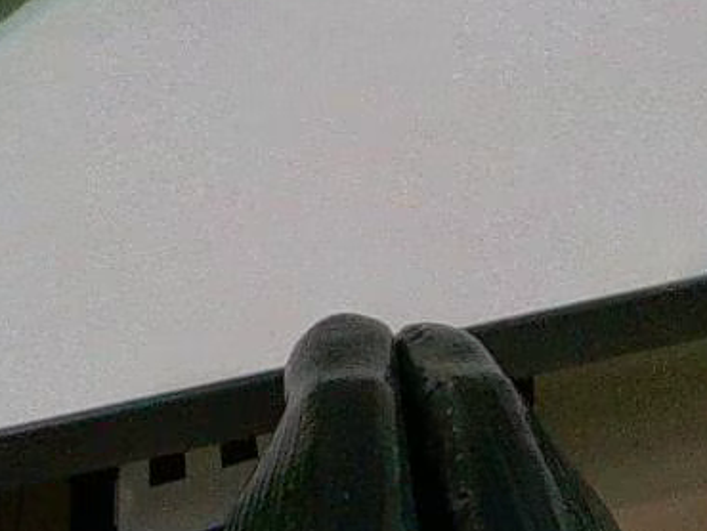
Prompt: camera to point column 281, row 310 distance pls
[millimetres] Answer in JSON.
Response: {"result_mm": 128}

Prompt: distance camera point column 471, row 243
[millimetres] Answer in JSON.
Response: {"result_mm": 132}

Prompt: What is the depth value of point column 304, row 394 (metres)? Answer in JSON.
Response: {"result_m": 0.076}

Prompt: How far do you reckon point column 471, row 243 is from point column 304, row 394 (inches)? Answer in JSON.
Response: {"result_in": 2.5}

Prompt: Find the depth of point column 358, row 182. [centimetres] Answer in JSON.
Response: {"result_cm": 14.4}

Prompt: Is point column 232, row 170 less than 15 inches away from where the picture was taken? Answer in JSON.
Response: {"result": true}

